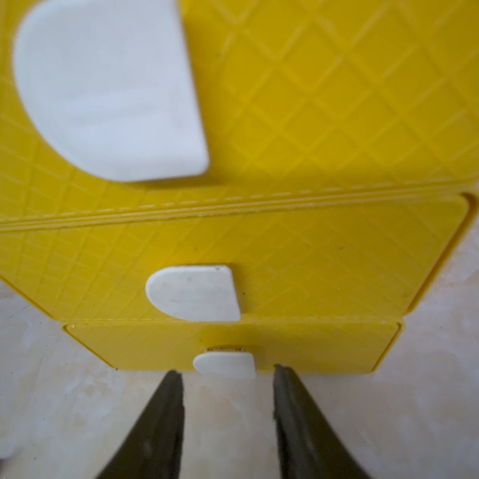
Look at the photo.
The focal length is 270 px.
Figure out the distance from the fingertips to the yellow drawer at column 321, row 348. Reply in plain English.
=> The Euclidean distance from the gripper fingertips to the yellow drawer at column 321, row 348 is 3.1in.
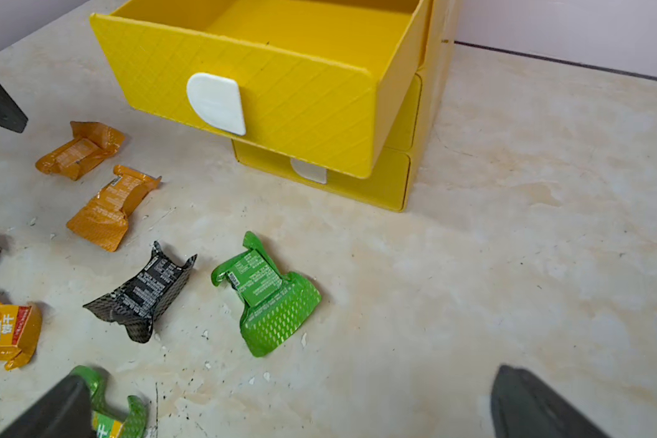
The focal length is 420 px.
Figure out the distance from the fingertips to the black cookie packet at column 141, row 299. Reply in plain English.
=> The Euclidean distance from the gripper fingertips to the black cookie packet at column 141, row 299 is 11.2in.
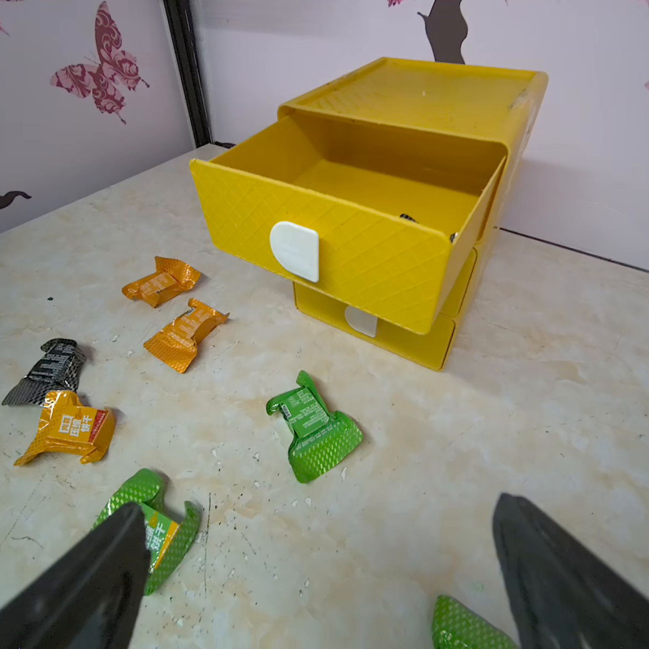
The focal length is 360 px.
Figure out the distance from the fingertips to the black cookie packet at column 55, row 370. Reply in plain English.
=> The Euclidean distance from the gripper fingertips to the black cookie packet at column 55, row 370 is 15.6in.
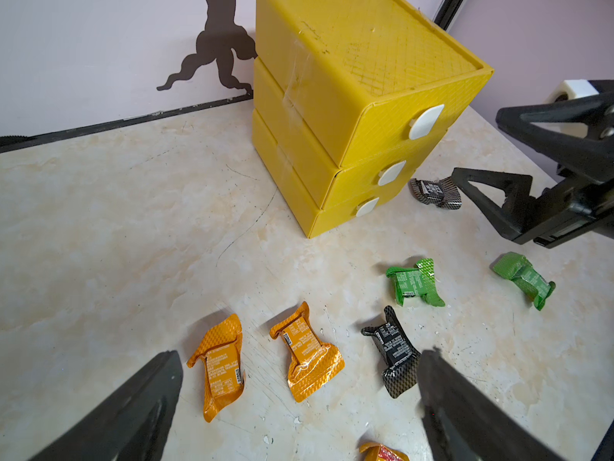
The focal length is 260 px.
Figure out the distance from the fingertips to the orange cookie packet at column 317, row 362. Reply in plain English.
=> The Euclidean distance from the gripper fingertips to the orange cookie packet at column 317, row 362 is 9.2in.
